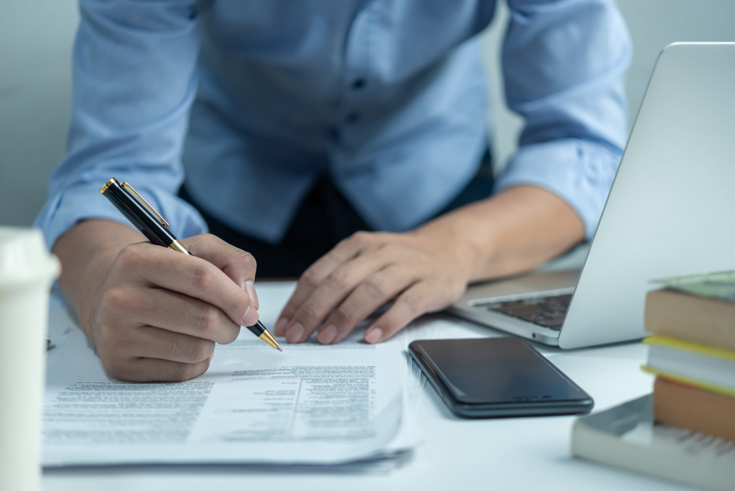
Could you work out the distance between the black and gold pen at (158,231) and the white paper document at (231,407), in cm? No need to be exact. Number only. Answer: 11
